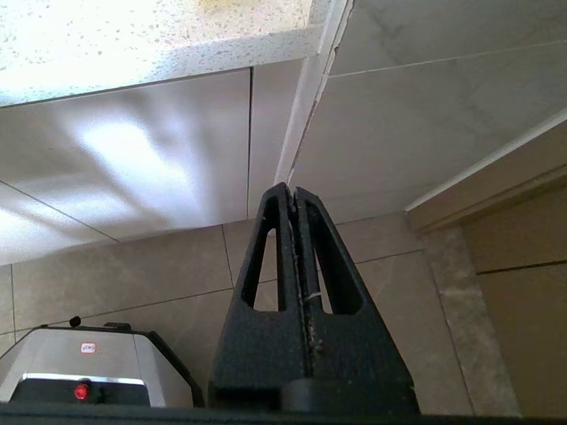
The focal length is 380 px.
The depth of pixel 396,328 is 1.3 m.
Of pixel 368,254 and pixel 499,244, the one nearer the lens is pixel 499,244.
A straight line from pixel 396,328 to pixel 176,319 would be 0.8 m long.
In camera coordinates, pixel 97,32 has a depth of 0.3 m.
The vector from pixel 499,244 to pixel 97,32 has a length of 1.3 m.
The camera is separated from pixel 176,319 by 1.2 m.
